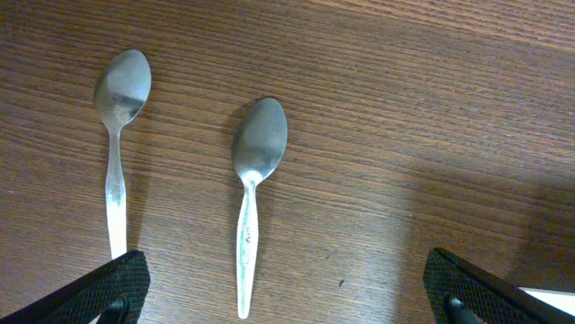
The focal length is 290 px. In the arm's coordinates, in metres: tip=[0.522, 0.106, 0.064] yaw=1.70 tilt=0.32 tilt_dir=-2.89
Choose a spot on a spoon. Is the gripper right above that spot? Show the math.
Spoon: pixel (124, 82)
Spot straight below the gripper: (291, 204)
Offset right in the picture ≈ -0.085 m
Offset up in the picture ≈ 0.066 m
Picture right, in the arm's axes = (cos(yaw), sin(yaw)) = (cos(1.70), sin(1.70)) = (-0.129, 0.992)
Picture up, in the arm's axes = (-sin(yaw), cos(yaw)) = (-0.992, -0.129)
Move = offset right · picture right + offset up · picture up = -0.085 · (-0.129, 0.992) + 0.066 · (-0.992, -0.129) = (-0.055, -0.093) m
Target = tip + move = (0.522, 0.106) + (-0.055, -0.093) = (0.467, 0.013) m
Distance to move = √((-0.055)² + (-0.093)²) = 0.108 m
Lined up (within 0.02 m)? 0.108 ≥ 0.02, so no
